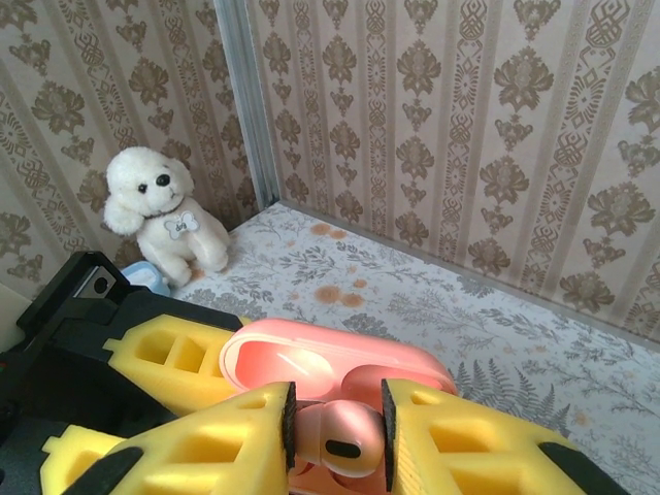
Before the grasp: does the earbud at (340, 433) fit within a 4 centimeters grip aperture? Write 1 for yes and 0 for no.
1

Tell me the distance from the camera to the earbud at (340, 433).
8.3 centimeters.

